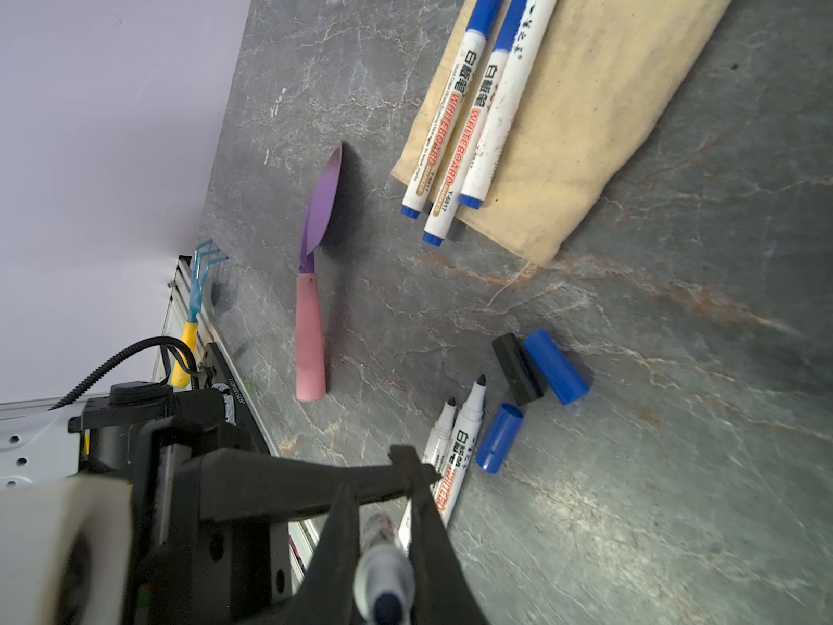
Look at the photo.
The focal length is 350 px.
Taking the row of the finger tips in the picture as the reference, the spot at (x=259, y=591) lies below it.
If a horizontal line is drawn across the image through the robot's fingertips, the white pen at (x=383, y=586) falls below it.
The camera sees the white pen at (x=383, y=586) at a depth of 61 mm.
